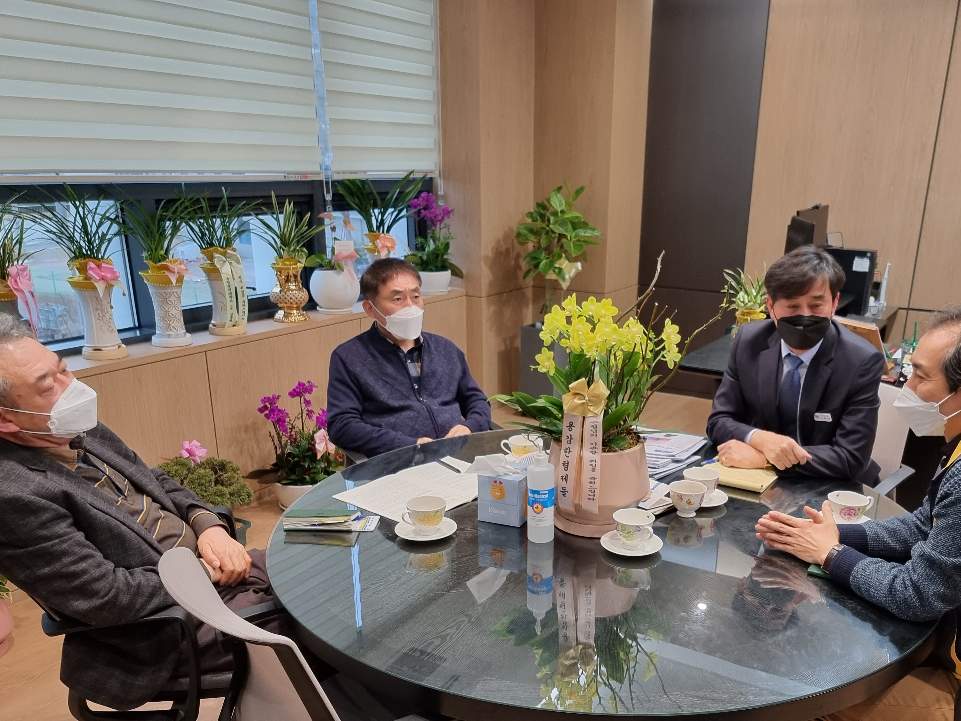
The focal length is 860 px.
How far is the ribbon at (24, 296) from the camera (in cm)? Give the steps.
Endpoints: (18, 264), (37, 338)
Real size ≈ 26.6 cm
Size in pixels = sqrt((37 - 18)^2 + (338 - 264)^2) = 76 px
Distance = focal length * real size / size in pixels = 860 * 26.6 / 76 = 301.0 cm
